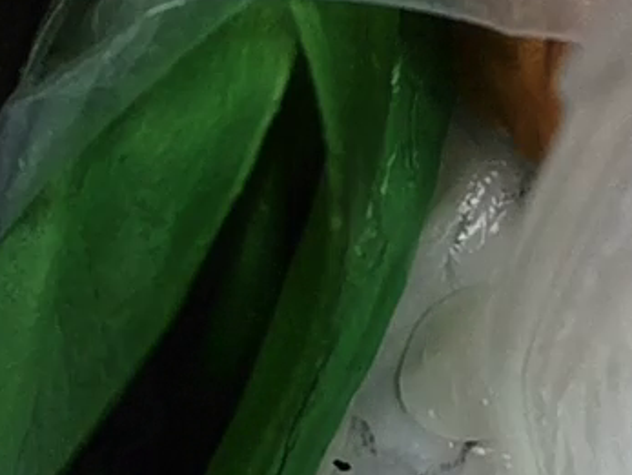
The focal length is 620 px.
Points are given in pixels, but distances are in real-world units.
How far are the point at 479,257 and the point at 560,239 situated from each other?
1.7 cm

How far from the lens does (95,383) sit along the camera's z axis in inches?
2.81

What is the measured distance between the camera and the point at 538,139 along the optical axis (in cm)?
10.9

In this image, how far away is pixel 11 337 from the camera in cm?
7.0

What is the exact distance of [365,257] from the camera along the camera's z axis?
9.6 cm

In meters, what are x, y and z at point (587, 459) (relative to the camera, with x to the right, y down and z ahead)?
(0.052, 0.041, 0.103)

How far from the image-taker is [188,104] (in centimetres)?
7.0

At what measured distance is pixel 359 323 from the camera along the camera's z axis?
0.10 metres

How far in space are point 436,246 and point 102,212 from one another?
0.07 m

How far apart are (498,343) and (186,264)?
2.68 inches

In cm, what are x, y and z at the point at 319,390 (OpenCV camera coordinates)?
(0.1, 2.5, 9.8)

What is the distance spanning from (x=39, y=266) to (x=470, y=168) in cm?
8.5

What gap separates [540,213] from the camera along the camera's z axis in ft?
0.38

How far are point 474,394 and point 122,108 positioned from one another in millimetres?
85

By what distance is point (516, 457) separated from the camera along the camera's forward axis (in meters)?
0.11

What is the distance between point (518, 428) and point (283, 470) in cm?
4.7

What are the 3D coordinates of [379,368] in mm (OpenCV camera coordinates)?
(13, 27, 124)

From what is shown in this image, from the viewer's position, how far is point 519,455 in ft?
0.36

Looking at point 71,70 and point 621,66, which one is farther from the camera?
point 621,66
